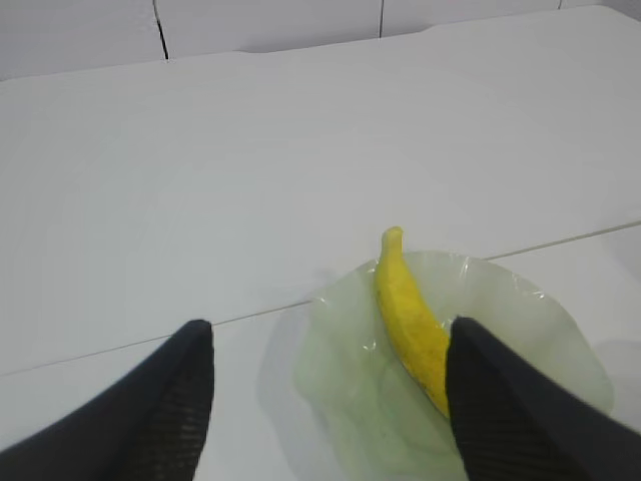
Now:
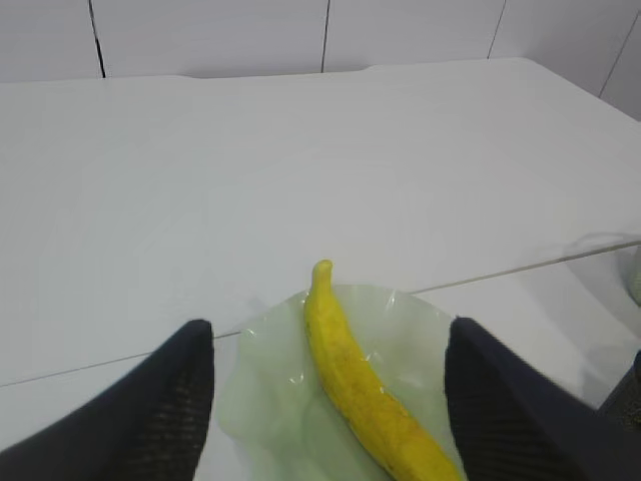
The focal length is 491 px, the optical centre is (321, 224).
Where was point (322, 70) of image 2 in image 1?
[380, 35]
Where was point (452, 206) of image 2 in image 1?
[525, 169]
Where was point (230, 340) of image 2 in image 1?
[302, 308]
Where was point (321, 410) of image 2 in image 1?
[395, 377]
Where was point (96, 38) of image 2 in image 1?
[158, 20]
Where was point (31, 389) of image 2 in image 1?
[120, 355]
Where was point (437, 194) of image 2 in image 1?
[508, 157]
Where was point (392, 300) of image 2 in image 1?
[465, 266]
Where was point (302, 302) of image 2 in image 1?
[372, 270]
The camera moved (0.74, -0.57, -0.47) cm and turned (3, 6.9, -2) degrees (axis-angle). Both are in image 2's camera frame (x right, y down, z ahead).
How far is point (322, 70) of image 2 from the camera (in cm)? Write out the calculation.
In image 1: (380, 35)
Lens distortion: small
Corrected for the turn = (380, 35) rotated by (-3, -6.9, 2) degrees = (326, 66)
Parallax in x = 326 − 322 = 4 px, too small to triangulate
Depth by eye ≈ 99.6 cm
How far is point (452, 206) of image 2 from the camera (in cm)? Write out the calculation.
In image 1: (525, 169)
Lens distortion: small
Corrected for the turn = (525, 169) rotated by (-3, -6.9, 2) degrees = (459, 202)
Parallax in x = 459 − 452 = 7 px, too small to triangulate
Depth by eye ≈ 65.9 cm
